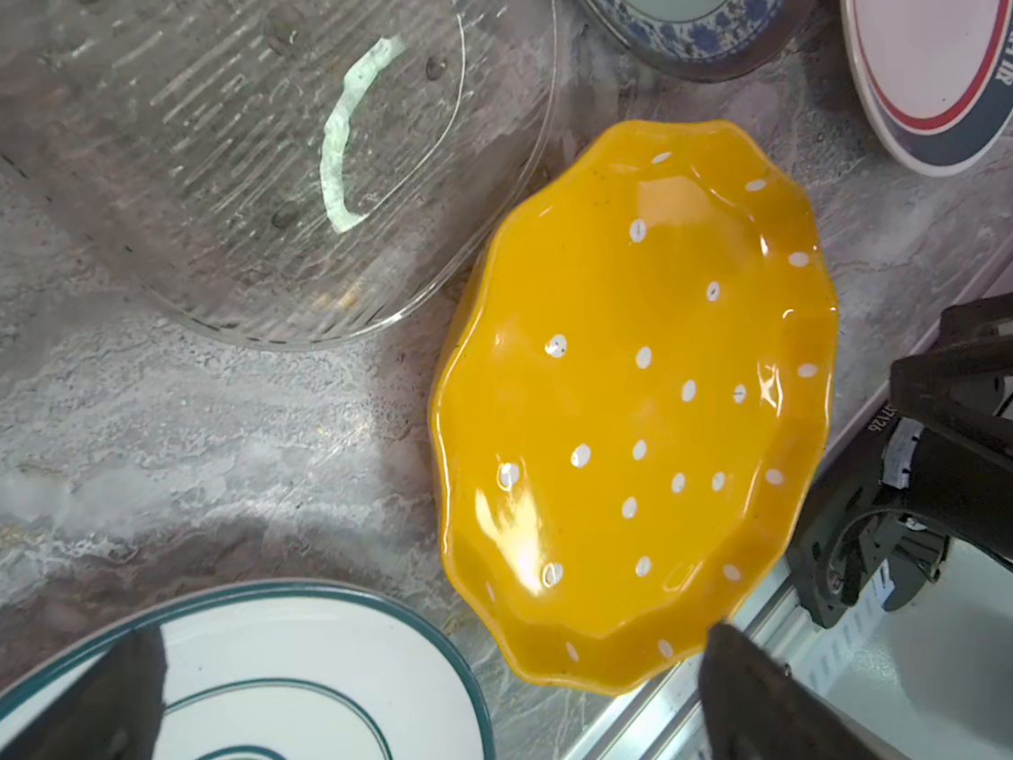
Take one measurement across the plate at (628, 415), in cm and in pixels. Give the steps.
Real span ≈ 19.1 cm
Opposite edges: (604, 693), (655, 123)
Span in pixels = √((655 − 604)² + (693 − 123)²) = 572 px
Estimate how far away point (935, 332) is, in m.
0.352
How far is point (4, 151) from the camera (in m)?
0.139
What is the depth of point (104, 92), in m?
0.147
